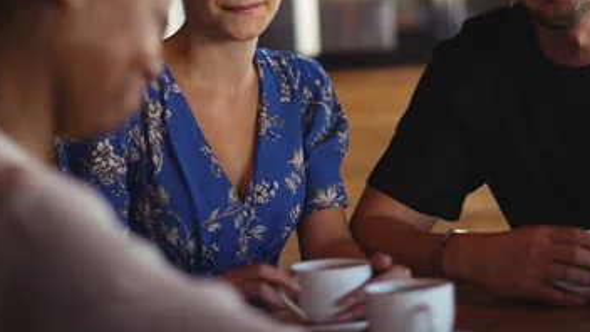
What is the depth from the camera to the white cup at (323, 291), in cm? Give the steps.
Edge pixels: (290, 270), (372, 270)
Actual size across the view ≈ 8.9 cm
Size in pixels = 372 − 290 = 82 px
Focal length ≈ 1140 px
Distance from the camera = focal length × actual size / size in pixels = 1140 × 8.9 / 82 = 123.7 cm
